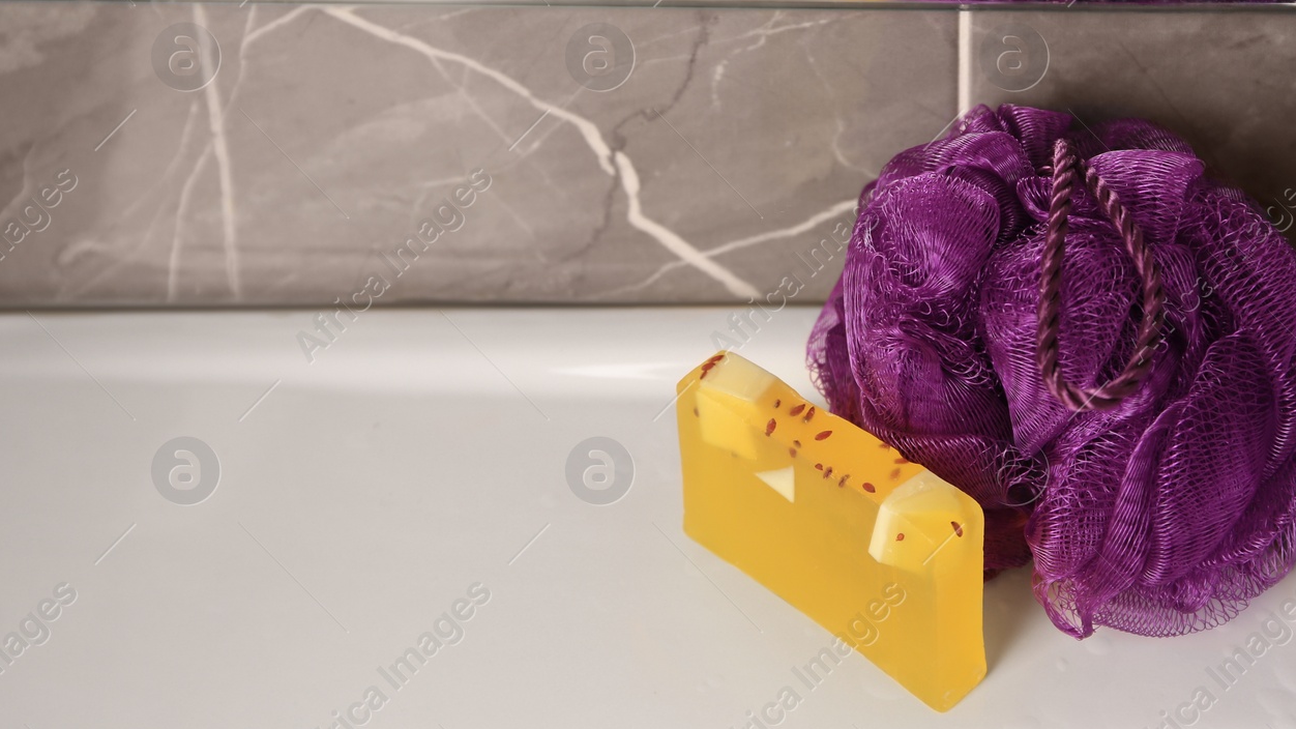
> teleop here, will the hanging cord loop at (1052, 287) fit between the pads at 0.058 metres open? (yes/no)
Yes
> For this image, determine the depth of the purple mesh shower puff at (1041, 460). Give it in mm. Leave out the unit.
411
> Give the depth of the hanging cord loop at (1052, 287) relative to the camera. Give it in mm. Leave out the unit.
387
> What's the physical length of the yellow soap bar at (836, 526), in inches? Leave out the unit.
3.5
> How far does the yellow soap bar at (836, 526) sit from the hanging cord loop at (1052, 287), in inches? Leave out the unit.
2.7
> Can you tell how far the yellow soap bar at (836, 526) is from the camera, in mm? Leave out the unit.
392
